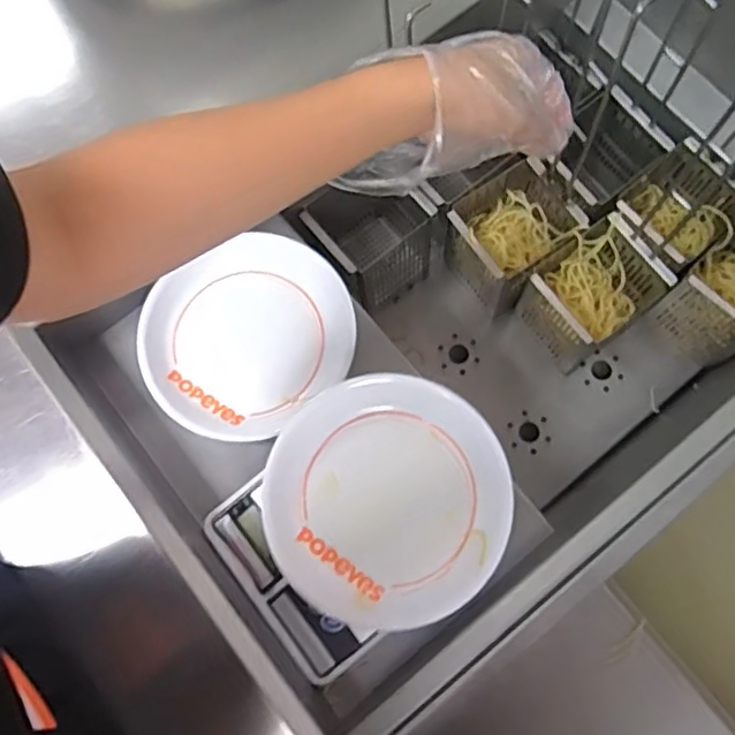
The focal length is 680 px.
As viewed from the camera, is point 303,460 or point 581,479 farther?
point 581,479

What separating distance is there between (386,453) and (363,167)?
0.686 ft

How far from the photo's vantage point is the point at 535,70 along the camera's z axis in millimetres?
422

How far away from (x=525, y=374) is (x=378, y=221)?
0.779 feet

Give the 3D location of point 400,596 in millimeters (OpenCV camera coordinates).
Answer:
(23, 160, 477)

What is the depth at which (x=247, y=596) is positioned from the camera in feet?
1.68

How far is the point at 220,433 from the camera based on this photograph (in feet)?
1.75

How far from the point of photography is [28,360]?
1.630 feet

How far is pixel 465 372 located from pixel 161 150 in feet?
1.52

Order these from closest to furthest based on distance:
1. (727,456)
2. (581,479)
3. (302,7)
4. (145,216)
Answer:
1. (145,216)
2. (727,456)
3. (581,479)
4. (302,7)

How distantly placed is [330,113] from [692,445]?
1.057ft

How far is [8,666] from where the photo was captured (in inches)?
14.40

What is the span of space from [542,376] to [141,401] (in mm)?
403

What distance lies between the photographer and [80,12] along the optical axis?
743mm

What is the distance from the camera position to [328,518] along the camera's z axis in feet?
1.67

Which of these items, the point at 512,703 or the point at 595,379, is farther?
the point at 595,379

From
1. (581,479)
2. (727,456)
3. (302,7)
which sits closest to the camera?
(727,456)

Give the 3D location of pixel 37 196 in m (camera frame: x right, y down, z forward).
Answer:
(-0.144, -0.075, 0.296)

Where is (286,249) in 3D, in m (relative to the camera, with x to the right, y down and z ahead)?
(-0.068, -0.099, 0.572)

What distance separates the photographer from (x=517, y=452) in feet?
2.29

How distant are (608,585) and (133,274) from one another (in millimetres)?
417

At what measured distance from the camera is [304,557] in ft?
1.60
